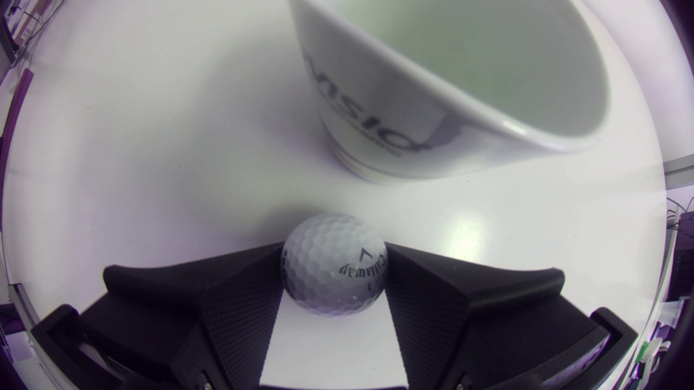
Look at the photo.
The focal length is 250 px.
How far back from the lens is the white dimpled golf ball @ 333,268? roughly 10.0 centimetres
Find the depth of the pale grey table @ 135,162. roughly 12.1 centimetres
Between point 535,184 and the white ceramic cup @ 412,119, what's closest to the camera? the white ceramic cup @ 412,119
What's the z-distance of point 146,149 from the camera? roughly 12.2 centimetres
Say the depth of point 286,369. roughly 10.8 centimetres
